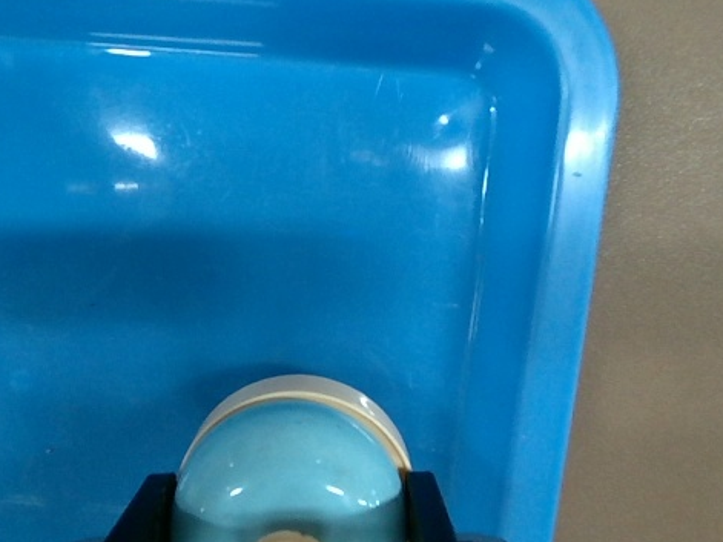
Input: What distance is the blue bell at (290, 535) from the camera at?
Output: Approximately 12 centimetres.
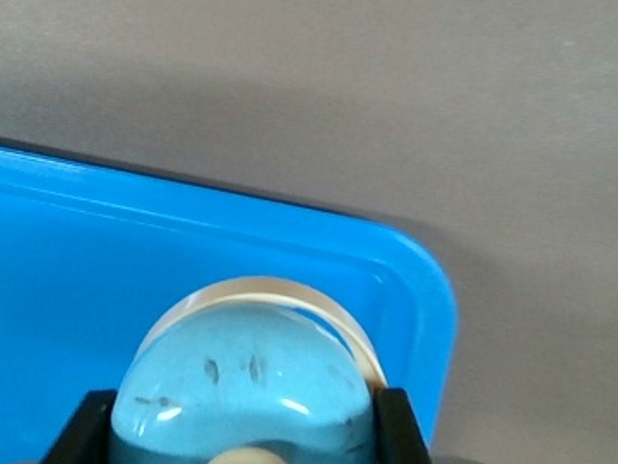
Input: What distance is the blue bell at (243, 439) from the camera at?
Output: Approximately 13 centimetres.
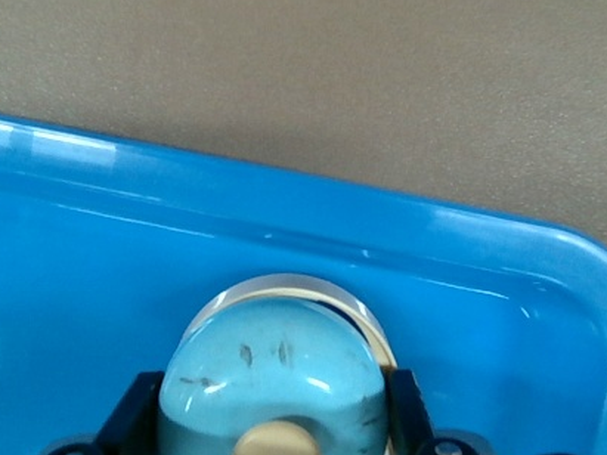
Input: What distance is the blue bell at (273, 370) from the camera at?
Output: Approximately 13 centimetres.
